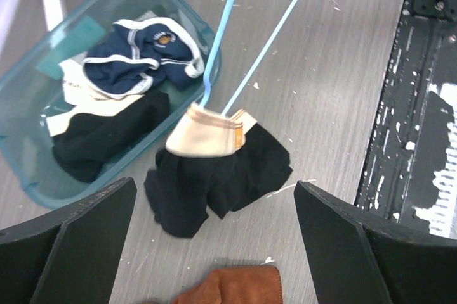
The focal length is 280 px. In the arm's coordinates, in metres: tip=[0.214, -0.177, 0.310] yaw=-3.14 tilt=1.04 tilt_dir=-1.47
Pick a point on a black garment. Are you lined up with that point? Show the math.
Black garment: at (99, 136)
Where the gripper would land, going straight down: (245, 194)
Offset right in the picture ≈ -0.205 m
Offset up in the picture ≈ 0.081 m
Picture right, in the arm's axes = (cos(yaw), sin(yaw)) = (cos(-3.14), sin(-3.14)) = (-1.000, -0.002)
Picture up, in the arm's axes = (-sin(yaw), cos(yaw)) = (0.002, -1.000)
Move = offset right * picture right + offset up * picture up = -0.205 * (-1.000, -0.002) + 0.081 * (0.002, -1.000) = (0.205, -0.081) m
Target = tip + move = (0.214, -0.177) + (0.205, -0.081) = (0.419, -0.258) m
Length of the move = sqrt(0.205^2 + (-0.081)^2) = 0.220 m
Lined up (within 0.02 m)? 0.220 >= 0.02, so no
